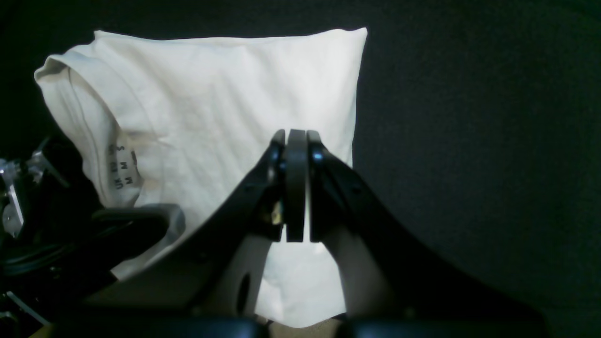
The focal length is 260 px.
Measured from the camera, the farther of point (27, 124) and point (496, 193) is point (27, 124).
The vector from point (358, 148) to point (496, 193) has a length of 10.9 cm.
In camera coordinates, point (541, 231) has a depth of 19.4 cm.
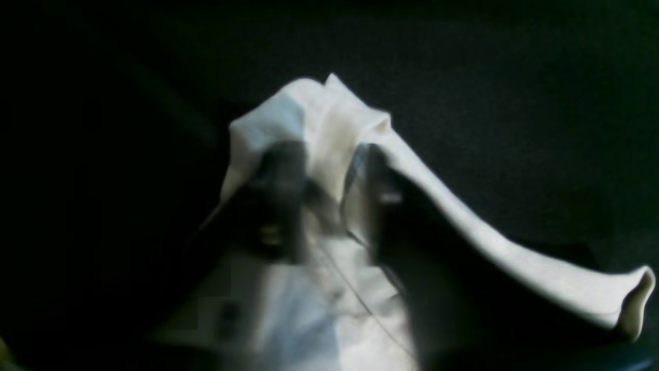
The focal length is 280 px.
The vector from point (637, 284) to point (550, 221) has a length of 5.7 cm.
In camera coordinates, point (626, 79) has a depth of 13.5 cm.
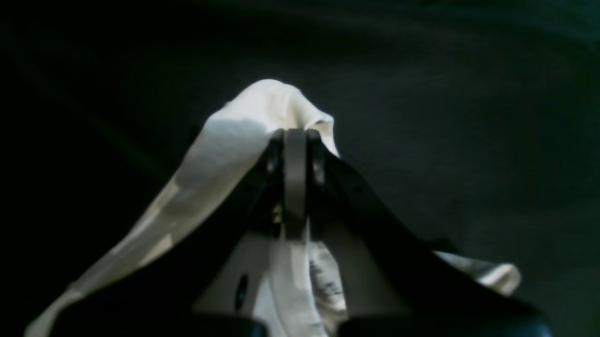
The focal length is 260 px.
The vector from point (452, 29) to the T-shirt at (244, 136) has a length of 14.7 cm.
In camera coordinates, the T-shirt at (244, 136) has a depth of 14.4 cm.
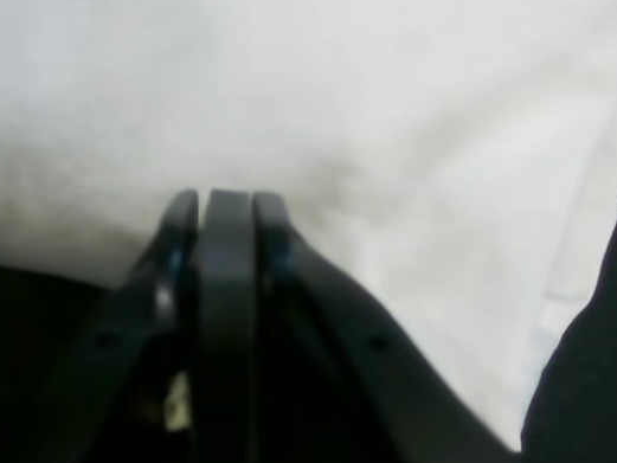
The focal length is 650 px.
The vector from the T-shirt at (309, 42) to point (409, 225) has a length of 5.8 cm.
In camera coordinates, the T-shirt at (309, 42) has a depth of 18.6 cm.
